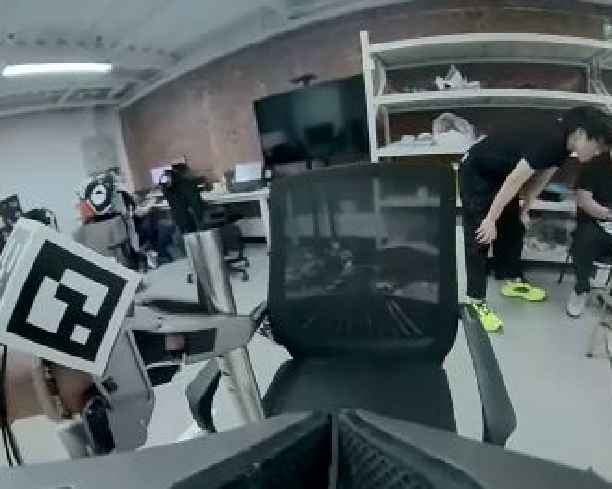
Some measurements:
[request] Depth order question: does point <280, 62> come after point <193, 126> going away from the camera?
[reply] No
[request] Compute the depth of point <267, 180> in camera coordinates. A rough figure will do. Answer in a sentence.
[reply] Point <267, 180> appears at a camera distance of 11 ft.
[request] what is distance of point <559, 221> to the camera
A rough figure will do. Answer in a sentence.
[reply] Point <559, 221> appears at a camera distance of 7 ft.
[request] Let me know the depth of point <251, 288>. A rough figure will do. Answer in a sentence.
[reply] From where the picture was taken, point <251, 288> is about 8 ft away.
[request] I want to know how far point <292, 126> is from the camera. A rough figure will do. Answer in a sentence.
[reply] From the viewpoint of this photo, point <292, 126> is 9 ft away.
